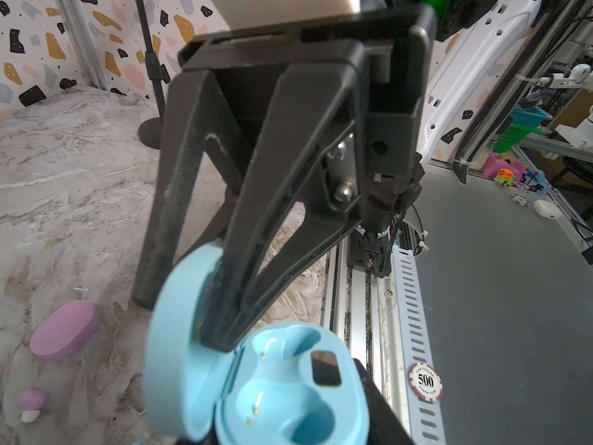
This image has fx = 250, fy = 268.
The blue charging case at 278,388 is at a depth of 6.4 cm.
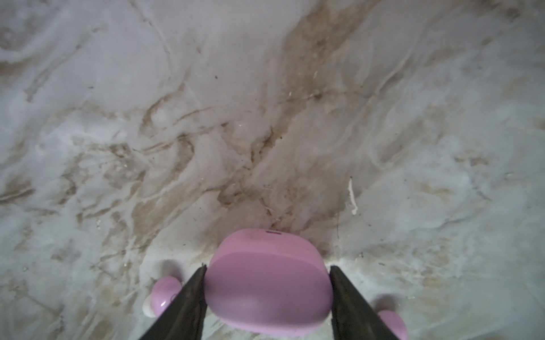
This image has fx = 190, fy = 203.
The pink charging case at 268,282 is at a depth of 8.2 cm.
